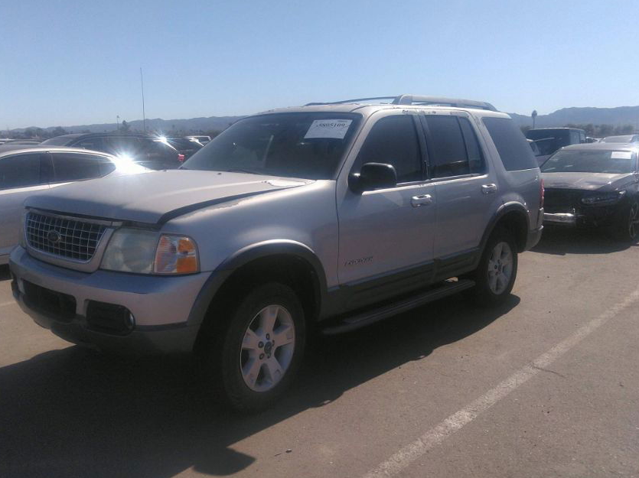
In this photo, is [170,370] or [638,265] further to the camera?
[638,265]

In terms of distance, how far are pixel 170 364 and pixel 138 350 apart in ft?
0.86

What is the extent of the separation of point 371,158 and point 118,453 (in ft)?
8.84

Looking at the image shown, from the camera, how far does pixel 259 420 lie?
3.82m

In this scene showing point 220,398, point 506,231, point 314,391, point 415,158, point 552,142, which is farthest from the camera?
point 552,142

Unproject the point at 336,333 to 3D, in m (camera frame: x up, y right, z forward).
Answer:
(-0.64, 0.11, 4.15)

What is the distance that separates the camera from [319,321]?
425cm

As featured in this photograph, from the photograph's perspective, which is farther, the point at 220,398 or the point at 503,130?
the point at 503,130

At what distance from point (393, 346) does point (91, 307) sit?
107 inches

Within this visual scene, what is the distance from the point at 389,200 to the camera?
463cm

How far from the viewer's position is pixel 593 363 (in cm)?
489

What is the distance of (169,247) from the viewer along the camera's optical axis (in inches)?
132

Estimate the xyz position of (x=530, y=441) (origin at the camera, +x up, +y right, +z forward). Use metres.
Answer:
(-1.19, 1.24, 3.66)

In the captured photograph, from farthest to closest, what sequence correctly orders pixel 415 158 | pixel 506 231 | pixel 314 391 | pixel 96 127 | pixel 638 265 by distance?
pixel 96 127, pixel 638 265, pixel 506 231, pixel 415 158, pixel 314 391

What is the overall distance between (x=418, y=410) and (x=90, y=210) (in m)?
2.44

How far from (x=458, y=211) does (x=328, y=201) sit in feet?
5.51

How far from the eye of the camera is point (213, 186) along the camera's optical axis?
4.00 m

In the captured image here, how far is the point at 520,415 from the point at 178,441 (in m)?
2.16

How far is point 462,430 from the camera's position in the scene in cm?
377

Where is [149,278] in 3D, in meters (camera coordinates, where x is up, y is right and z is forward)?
(-0.22, -0.94, 3.32)

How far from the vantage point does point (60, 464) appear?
10.6 feet

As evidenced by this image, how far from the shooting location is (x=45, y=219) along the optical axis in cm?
394

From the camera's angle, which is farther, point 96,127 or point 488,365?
point 96,127
